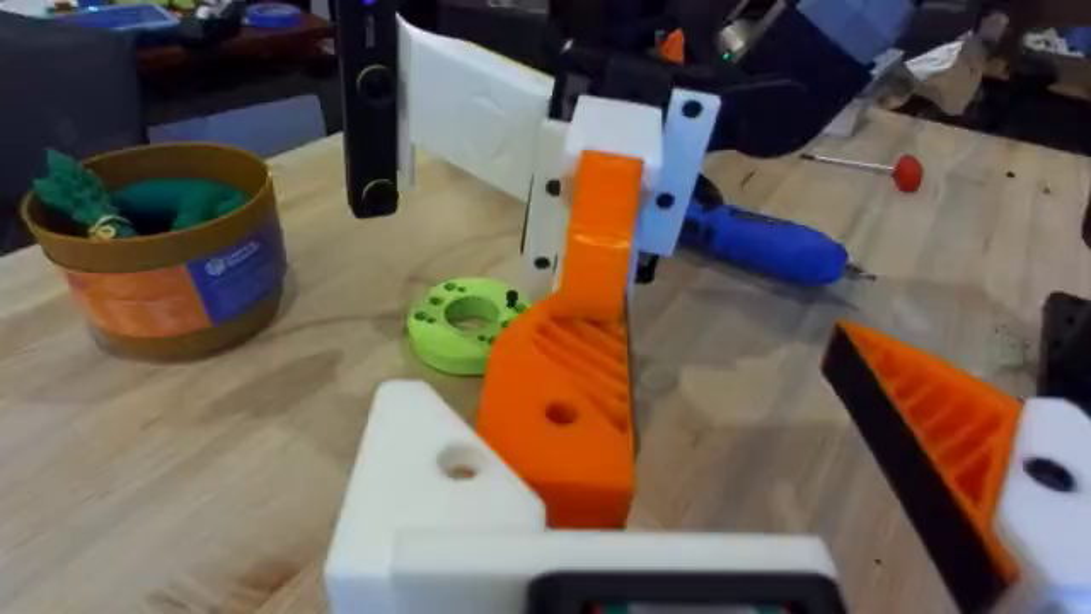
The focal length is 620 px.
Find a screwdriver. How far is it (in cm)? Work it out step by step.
Position in the image: (769, 248)
Opposite edges: (765, 274), (787, 220)
Apparent size = √((787 − 765)² + (274 − 220)²) = 58 px
Physical size ≈ 4.6 cm
Depth = focal length × physical size / apparent size = 620 × 4.6 / 58 = 49.2 cm
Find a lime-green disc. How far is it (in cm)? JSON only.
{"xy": [461, 324], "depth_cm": 44.5}
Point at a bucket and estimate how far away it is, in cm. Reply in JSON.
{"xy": [154, 248], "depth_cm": 34.7}
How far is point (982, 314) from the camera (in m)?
0.488
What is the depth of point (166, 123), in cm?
134.3
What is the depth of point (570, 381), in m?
0.156
